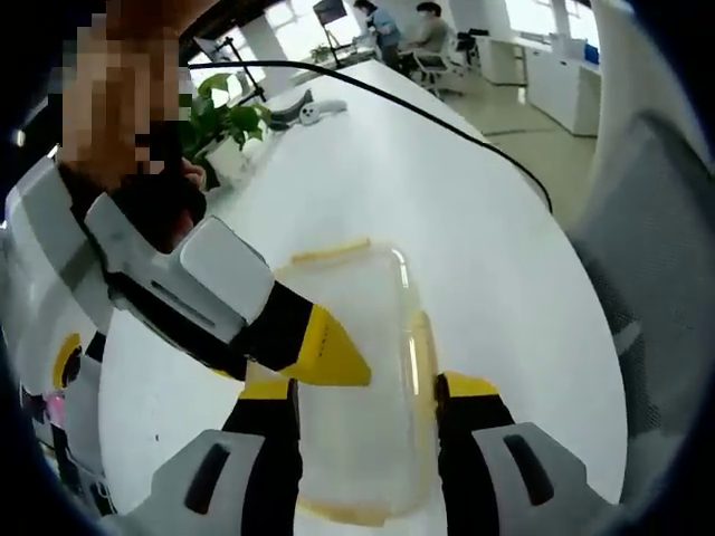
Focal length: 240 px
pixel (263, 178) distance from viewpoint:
44.6 centimeters
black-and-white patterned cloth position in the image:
Not found
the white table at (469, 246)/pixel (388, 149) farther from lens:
Pixel (388, 149)
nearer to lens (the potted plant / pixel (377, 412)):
Pixel (377, 412)
